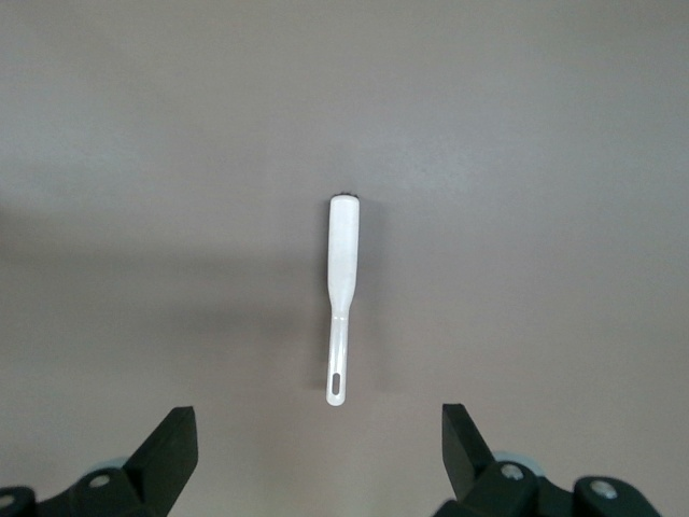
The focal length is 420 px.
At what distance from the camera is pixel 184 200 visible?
601 millimetres

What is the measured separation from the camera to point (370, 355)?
62.8 centimetres

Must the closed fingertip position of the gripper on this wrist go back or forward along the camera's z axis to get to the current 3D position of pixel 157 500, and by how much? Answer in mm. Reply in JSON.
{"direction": "back", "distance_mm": 46}

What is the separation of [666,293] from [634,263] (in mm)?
68

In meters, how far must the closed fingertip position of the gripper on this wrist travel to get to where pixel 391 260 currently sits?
0.453

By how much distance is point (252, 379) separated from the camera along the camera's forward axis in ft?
2.089

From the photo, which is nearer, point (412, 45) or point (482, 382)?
point (412, 45)

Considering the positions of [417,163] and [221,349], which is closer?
[417,163]

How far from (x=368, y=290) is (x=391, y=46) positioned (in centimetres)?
34.0

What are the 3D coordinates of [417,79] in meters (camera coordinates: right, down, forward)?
(0.096, -0.249, 0.571)

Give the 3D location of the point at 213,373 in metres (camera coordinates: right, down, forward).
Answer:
(-0.205, 0.173, 0.636)

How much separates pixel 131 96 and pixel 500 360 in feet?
2.155

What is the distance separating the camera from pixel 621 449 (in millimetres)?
639

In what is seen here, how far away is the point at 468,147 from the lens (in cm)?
58.2

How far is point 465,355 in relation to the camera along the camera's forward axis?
62.4 centimetres

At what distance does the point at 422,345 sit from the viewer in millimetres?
624

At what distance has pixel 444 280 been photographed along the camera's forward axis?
60.9 centimetres

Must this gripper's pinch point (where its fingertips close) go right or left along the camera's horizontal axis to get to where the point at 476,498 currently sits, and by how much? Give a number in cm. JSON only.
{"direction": "right", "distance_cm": 3.9}

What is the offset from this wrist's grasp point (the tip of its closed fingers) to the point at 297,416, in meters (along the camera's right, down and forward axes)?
(-0.066, 0.182, 0.480)

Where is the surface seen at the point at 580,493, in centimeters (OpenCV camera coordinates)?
(5.5, 5.6, 9.8)

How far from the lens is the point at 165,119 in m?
0.586

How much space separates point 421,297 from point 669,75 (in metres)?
0.453

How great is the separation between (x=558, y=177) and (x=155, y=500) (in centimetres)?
61.5

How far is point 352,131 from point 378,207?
111mm
